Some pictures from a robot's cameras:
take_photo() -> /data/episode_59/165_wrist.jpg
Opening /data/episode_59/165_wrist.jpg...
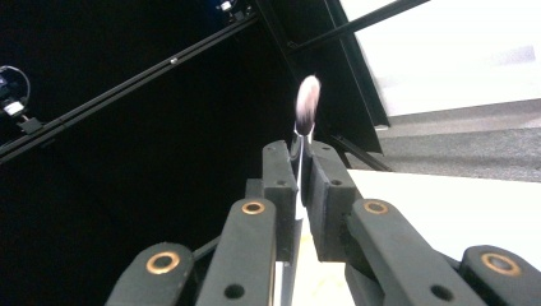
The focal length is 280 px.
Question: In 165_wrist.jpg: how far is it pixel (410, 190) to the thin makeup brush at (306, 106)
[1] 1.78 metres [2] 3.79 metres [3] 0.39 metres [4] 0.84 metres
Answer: [3] 0.39 metres

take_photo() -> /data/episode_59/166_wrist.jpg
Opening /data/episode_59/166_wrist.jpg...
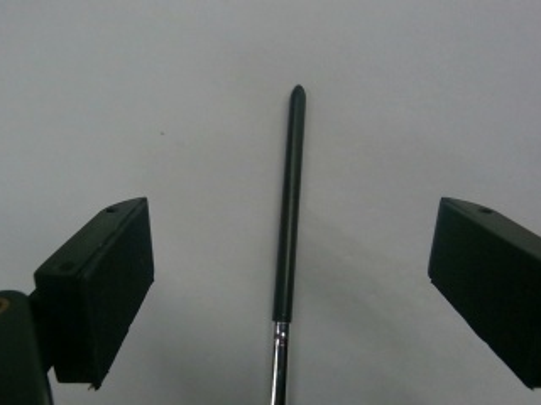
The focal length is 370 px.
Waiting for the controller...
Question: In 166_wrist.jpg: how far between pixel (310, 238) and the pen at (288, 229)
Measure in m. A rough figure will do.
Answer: 0.01 metres

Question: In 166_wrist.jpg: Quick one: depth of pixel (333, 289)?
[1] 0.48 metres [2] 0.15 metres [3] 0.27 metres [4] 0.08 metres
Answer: [2] 0.15 metres

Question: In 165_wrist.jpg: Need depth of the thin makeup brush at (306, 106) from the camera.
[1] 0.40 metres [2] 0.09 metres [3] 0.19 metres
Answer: [2] 0.09 metres

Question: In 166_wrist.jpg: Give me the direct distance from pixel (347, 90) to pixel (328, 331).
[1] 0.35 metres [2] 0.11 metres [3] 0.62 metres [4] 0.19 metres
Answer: [2] 0.11 metres

